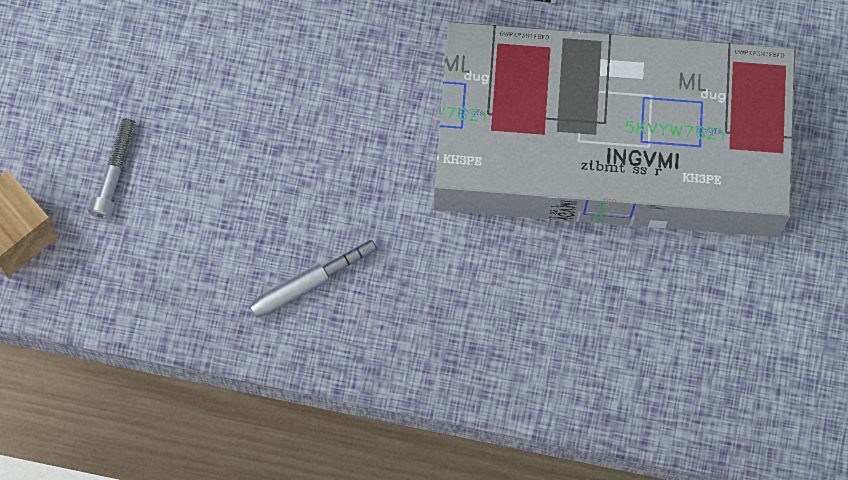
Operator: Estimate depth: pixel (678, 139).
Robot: 114.2 centimeters
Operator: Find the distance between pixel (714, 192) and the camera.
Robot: 113.4 centimeters
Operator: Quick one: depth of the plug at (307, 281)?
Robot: 114.5 centimeters
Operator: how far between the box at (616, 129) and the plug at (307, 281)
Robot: 17.5 centimeters
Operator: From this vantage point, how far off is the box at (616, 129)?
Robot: 114.3 centimeters
